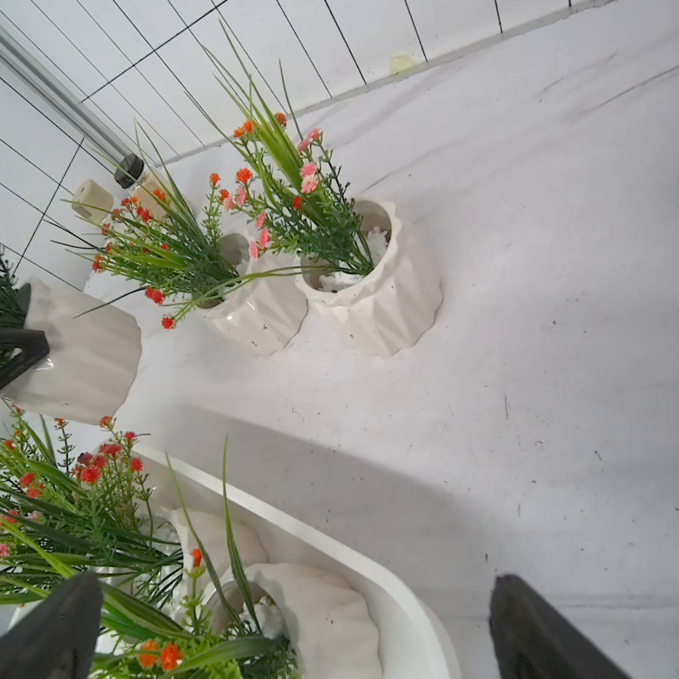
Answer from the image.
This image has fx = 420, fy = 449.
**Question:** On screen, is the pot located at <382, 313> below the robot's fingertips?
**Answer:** no

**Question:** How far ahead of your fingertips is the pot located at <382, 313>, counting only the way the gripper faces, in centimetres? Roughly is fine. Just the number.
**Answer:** 21

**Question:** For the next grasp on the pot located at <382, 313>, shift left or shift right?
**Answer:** right

